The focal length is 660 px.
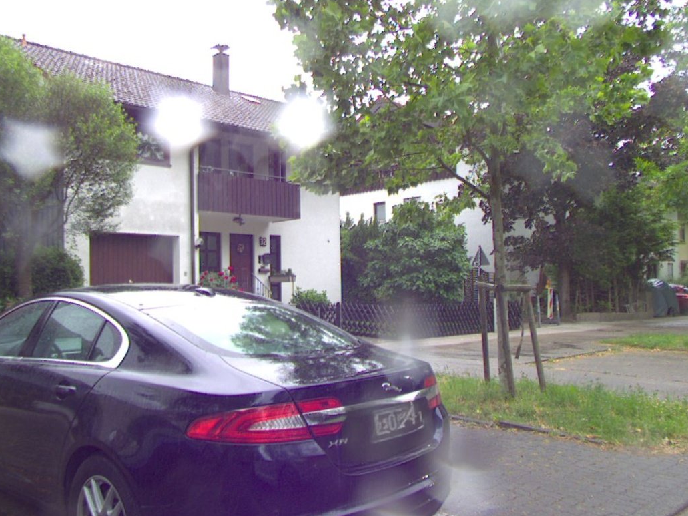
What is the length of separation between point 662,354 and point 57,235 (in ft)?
41.3

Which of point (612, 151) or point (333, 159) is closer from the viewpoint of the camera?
point (333, 159)

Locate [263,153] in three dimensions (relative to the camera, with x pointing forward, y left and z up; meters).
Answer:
(20.66, 2.54, 3.13)

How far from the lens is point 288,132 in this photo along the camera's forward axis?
854cm

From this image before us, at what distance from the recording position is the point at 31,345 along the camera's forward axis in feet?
13.1

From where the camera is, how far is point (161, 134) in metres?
16.7

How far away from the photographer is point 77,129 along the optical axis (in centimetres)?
1165

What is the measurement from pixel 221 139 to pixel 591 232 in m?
14.5

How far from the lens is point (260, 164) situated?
67.5ft

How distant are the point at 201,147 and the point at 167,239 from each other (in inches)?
139

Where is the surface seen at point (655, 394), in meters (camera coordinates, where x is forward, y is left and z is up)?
(8.31, -3.65, -1.56)

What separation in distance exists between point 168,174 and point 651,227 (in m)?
19.3

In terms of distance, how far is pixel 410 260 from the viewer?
19.4m

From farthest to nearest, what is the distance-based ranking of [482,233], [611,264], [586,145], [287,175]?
[482,233]
[611,264]
[586,145]
[287,175]

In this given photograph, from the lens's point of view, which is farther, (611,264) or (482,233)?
(482,233)

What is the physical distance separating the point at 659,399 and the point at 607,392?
65cm

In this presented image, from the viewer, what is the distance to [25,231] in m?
11.6

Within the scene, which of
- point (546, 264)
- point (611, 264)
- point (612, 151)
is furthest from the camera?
point (546, 264)

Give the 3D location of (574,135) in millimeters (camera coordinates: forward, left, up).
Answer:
(21682, -7059, 3661)

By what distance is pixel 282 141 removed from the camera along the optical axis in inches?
347

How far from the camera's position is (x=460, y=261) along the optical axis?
2002 centimetres

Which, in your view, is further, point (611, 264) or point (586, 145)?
point (611, 264)

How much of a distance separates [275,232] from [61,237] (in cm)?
888
